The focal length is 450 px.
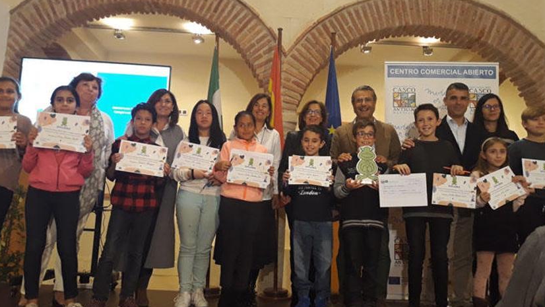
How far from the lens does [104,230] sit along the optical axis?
20.7 ft

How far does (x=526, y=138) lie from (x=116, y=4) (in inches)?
172

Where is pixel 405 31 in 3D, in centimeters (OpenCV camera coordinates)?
(155, -142, 520)

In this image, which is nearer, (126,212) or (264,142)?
(126,212)

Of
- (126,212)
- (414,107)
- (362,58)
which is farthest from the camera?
(362,58)

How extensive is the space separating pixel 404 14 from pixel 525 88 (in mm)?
1655

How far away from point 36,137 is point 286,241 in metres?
4.42

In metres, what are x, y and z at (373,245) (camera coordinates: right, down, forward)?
(0.73, 0.66, 3.21)

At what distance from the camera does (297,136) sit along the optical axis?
11.9 ft

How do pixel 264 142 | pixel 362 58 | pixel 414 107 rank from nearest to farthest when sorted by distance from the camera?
pixel 264 142 → pixel 414 107 → pixel 362 58

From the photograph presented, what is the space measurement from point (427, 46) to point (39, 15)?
5494 millimetres

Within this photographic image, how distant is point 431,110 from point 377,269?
1291mm

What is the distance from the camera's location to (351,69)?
8098 millimetres

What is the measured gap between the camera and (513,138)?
380 centimetres

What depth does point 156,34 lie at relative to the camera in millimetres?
7271

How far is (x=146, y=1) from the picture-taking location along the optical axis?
16.4ft

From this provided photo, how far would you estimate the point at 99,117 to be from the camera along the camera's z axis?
3.47 meters

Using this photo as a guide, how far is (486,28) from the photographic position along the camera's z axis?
5111mm

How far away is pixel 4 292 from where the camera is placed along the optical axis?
3.80 metres

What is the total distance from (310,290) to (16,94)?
2.64 m

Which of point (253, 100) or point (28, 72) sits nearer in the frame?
point (253, 100)

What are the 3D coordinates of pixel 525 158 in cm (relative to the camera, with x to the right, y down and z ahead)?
(199, 4, 351)

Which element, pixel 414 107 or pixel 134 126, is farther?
pixel 414 107
